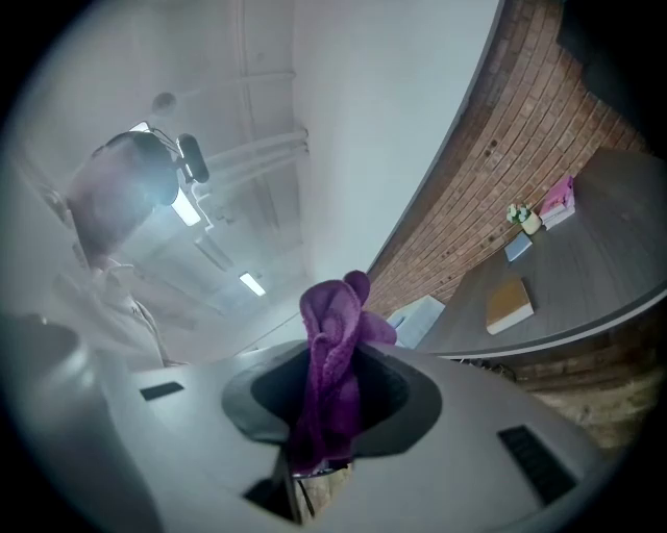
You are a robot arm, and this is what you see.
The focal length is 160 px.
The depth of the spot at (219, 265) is 86.9 in.
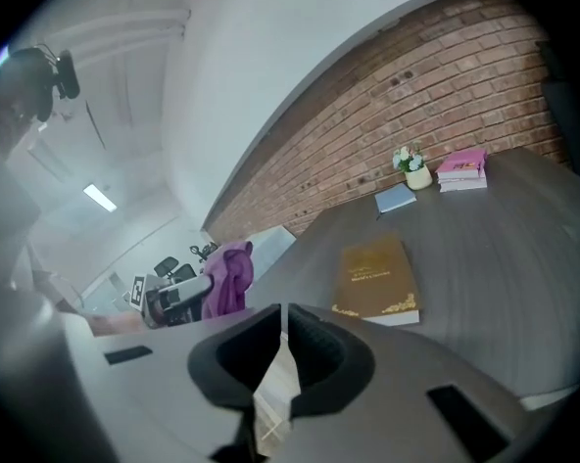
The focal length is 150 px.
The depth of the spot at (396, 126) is 20.1 in.
